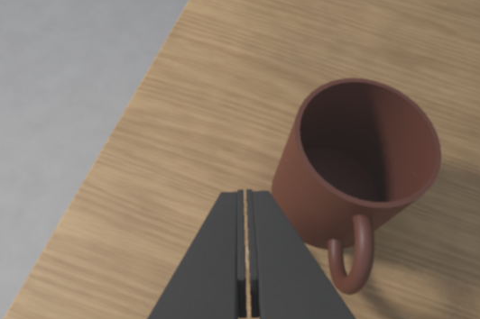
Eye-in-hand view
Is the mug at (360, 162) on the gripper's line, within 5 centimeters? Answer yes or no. no
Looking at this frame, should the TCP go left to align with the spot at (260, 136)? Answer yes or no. no
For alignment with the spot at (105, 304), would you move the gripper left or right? Going by the photo, left.
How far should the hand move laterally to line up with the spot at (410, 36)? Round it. Approximately 17 centimeters right.
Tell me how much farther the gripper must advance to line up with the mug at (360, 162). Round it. Approx. 17 centimeters.
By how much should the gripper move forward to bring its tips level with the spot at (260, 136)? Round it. Approximately 19 centimeters.
